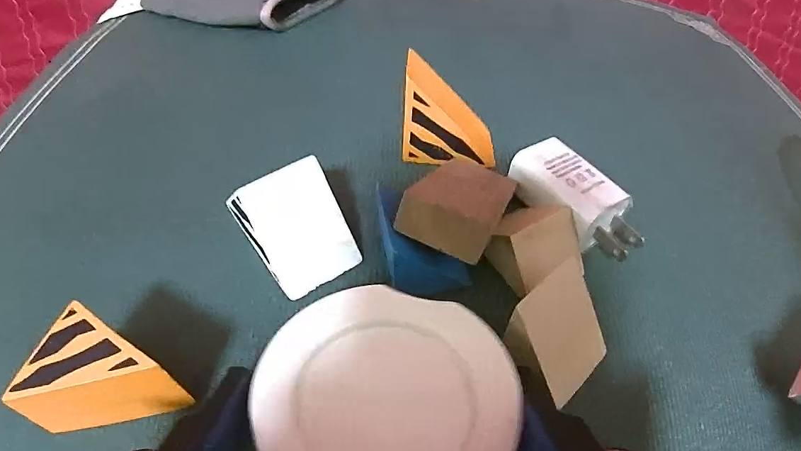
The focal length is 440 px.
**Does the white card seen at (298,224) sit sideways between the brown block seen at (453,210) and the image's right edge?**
no

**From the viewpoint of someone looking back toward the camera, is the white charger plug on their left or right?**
left

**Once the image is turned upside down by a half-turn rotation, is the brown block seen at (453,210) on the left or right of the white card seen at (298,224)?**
left

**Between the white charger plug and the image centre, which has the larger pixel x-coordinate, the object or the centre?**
the object

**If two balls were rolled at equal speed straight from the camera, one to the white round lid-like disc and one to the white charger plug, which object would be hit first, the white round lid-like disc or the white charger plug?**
the white round lid-like disc

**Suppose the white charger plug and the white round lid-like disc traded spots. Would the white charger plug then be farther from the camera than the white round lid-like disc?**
no

